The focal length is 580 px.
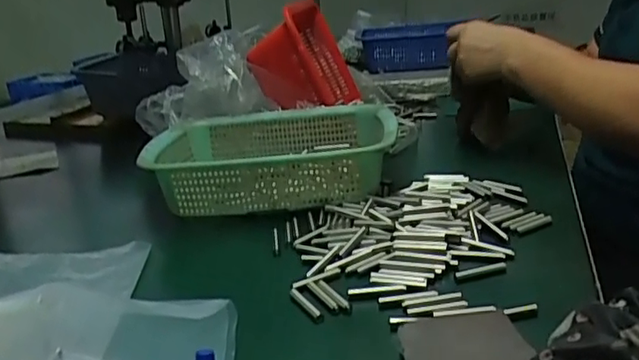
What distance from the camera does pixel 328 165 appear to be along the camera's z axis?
625 millimetres

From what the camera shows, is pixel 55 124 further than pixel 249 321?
Yes

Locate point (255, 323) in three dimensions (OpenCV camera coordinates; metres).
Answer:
(-0.051, 0.113, 0.459)

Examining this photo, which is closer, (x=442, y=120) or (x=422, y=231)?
(x=422, y=231)

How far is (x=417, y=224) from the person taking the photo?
576mm

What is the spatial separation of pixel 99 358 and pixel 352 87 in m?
0.859

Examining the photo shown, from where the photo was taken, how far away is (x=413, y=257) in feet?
1.719

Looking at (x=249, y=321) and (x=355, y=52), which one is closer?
(x=249, y=321)

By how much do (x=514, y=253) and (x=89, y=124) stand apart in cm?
89.9

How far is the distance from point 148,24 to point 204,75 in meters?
0.661

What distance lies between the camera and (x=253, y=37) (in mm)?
1105

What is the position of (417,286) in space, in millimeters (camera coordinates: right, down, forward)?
(83, 90, 491)

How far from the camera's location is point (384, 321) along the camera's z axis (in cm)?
45.6

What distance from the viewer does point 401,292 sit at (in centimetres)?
48.0

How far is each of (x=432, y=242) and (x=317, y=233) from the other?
122mm

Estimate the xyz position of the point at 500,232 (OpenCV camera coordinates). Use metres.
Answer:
(0.180, 0.052, 0.578)

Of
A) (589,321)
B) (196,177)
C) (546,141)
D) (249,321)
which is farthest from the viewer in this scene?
(546,141)

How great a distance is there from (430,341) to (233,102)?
743 mm

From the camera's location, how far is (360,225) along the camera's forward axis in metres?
0.584

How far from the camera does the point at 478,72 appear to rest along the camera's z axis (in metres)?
0.795

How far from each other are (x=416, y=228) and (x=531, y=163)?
0.351 metres

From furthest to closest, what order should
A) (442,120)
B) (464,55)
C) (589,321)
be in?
(442,120)
(464,55)
(589,321)

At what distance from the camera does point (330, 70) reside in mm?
1175
